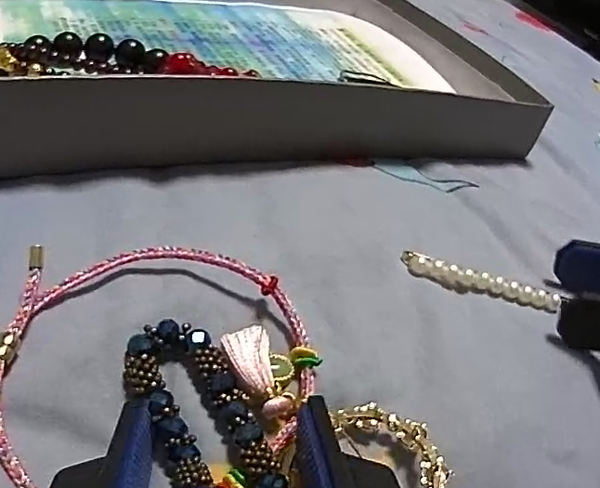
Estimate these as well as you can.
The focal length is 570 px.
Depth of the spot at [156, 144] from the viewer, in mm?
Approx. 185 mm.
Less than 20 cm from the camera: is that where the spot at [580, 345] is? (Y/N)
Y.
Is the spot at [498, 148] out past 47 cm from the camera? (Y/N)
N.
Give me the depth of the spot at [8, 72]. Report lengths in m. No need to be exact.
Approx. 0.18 m.
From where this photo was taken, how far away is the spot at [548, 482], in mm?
Approx. 133 mm.
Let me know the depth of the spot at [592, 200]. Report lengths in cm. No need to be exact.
Approx. 30 cm.
